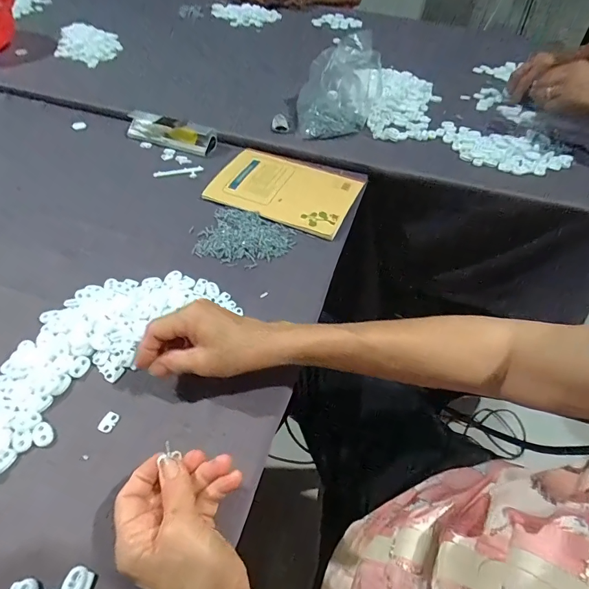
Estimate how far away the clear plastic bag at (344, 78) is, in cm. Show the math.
Opposite edges: (347, 34), (347, 134)
Real size ~ 17.4 cm
Size in pixels = 134 - 34 = 100 px
Focal length ~ 400 px
Depth = focal length * real size / size in pixels = 400 * 17.4 / 100 = 69.6 cm
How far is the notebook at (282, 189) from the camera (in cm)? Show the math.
Opposite edges: (221, 169), (348, 211)
Real size ~ 20.1 cm
Size in pixels = sqrt((348 - 221)**2 + (211 - 169)**2) = 134 px
Depth = focal length * real size / size in pixels = 400 * 20.1 / 134 = 60.0 cm
